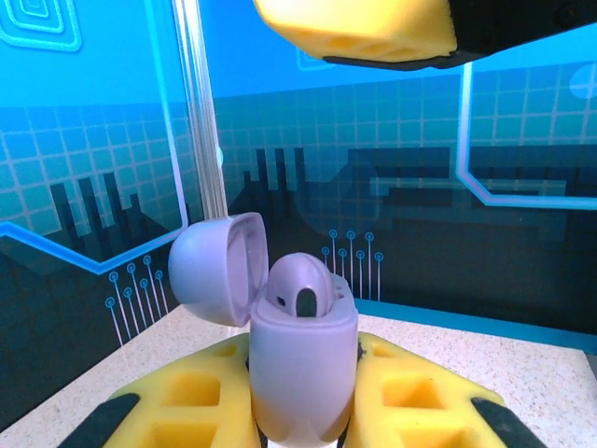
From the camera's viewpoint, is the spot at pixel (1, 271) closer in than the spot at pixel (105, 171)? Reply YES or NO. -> YES
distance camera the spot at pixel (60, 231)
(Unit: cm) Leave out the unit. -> 52.7
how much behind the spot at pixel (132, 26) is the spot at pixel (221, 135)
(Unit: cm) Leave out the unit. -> 15.2
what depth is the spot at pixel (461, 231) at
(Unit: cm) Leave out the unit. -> 62.1
